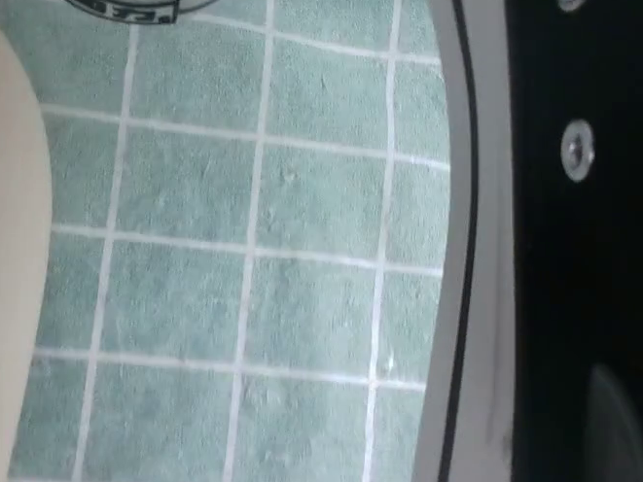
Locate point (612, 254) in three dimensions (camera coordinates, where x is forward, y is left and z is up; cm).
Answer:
(11.1, -3.6, -0.2)

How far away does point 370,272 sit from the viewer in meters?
0.316

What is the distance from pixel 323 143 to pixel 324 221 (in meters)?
0.029

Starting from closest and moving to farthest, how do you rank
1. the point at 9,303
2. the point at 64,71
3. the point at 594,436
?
the point at 594,436
the point at 9,303
the point at 64,71

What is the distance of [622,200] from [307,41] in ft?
0.757

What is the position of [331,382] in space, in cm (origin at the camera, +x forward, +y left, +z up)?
(30.7, -0.3, -4.9)

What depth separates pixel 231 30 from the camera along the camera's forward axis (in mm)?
319

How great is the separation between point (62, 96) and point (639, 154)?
0.776 ft

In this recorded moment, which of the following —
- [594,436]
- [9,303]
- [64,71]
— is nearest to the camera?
[594,436]

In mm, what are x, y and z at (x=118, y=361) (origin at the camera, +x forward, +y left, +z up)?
(292, 68, -40)

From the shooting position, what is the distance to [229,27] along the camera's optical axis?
31.9cm

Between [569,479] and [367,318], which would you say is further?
[367,318]

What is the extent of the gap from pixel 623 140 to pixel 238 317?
20.9 cm

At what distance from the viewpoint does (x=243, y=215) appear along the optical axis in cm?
30.9

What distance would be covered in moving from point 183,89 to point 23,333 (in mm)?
108

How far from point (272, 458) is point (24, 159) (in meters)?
0.127

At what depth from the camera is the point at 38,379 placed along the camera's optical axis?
28.6 cm

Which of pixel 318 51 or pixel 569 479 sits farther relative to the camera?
pixel 318 51

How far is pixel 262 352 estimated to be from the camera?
0.303 meters

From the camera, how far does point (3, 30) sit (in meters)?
0.300

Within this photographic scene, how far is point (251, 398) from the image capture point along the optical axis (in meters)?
0.300

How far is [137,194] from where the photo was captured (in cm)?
30.2
